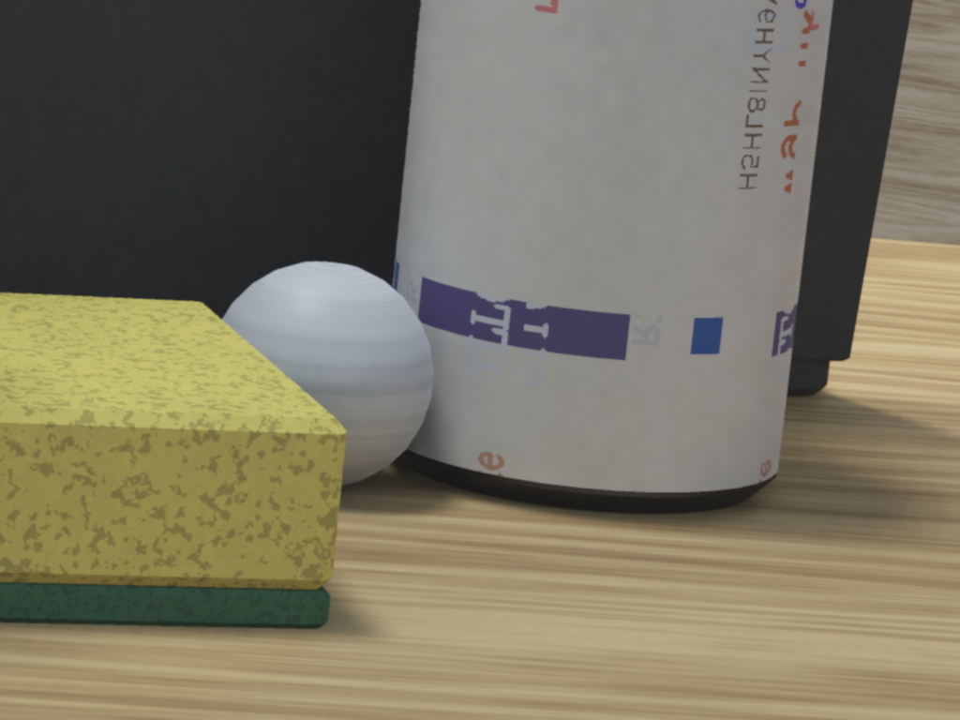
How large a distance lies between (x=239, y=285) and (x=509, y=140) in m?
0.084

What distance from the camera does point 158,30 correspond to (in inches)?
28.97

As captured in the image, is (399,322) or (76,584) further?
(399,322)

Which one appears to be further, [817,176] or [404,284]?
[817,176]

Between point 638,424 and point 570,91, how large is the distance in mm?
60

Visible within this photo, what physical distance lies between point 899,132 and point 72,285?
246.2 cm

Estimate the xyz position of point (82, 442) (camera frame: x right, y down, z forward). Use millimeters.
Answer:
(-59, 12, 595)

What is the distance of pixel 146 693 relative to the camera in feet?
1.865

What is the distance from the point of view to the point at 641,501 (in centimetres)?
70.8

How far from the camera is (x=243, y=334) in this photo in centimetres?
69.3

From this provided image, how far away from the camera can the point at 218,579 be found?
606 millimetres

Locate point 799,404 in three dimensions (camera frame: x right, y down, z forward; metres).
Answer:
(0.066, 0.009, 0.831)

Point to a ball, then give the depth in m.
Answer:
(344, 353), 0.687 m

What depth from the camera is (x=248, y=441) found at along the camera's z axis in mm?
602

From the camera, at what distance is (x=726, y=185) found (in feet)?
2.297

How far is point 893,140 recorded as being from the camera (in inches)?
124.73

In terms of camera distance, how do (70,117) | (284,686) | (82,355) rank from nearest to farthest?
(284,686), (82,355), (70,117)

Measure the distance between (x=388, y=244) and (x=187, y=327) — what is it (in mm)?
112
